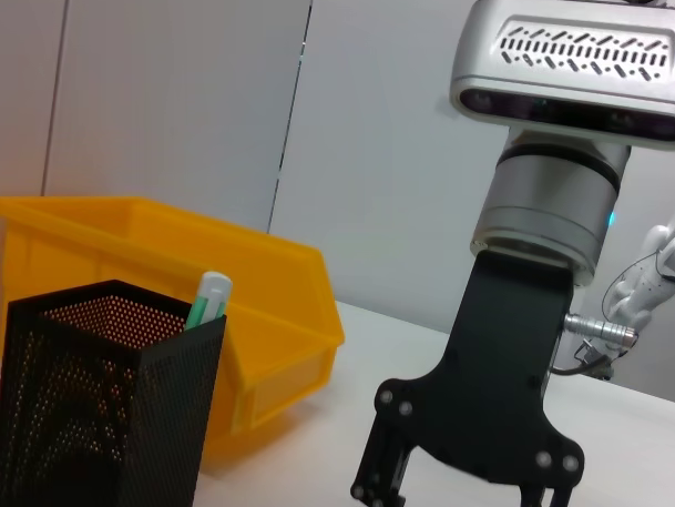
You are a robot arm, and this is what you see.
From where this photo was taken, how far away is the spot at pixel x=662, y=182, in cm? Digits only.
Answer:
230
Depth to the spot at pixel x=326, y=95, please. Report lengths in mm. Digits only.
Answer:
839
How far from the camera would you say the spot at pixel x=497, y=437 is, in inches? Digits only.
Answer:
10
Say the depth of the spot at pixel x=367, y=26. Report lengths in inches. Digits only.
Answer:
32
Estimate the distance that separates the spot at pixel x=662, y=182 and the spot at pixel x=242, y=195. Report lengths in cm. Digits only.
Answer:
193
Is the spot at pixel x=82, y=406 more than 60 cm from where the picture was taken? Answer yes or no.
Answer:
No.
